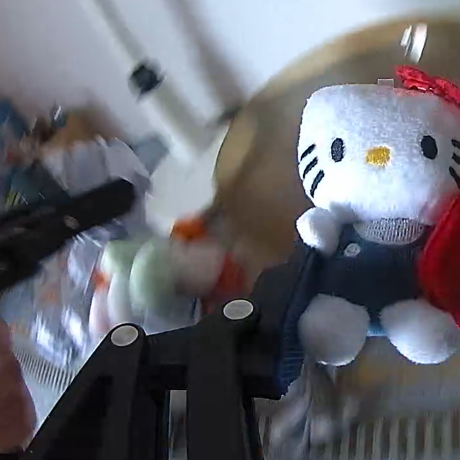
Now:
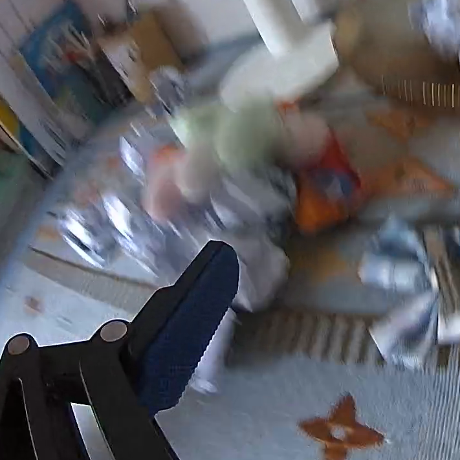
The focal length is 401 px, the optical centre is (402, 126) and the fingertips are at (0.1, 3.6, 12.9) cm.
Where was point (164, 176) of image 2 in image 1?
[99, 302]
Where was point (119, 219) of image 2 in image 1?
[73, 328]
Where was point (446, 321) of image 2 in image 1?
[317, 424]
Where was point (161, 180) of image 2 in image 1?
[98, 304]
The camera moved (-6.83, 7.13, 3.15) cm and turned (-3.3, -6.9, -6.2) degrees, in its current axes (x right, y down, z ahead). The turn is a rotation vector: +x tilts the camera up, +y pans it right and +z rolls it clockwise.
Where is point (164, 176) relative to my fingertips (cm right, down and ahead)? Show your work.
Match in image 1: (99, 302)
Lens distortion: too large to triangulate
Depth ≈ 22.6 cm
Right of the camera ≈ -15.5 cm
Down from the camera ≈ 3.3 cm
Offset = (right, down, depth) − fingertips = (-15.5, 3.3, 22.6) − (0.1, 3.6, 12.9) = (-15.6, -0.3, 9.7) cm
Between the fingers? no
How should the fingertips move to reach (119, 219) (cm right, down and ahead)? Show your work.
Match in image 1: (73, 328)
Lens distortion: too large to triangulate
Depth ≈ 25.7 cm
Right of the camera ≈ -22.7 cm
Down from the camera ≈ 7.4 cm
Offset = (right, down, depth) − fingertips = (-22.7, 7.4, 25.7) − (0.1, 3.6, 12.9) = (-22.8, 3.8, 12.8) cm
Between the fingers? no
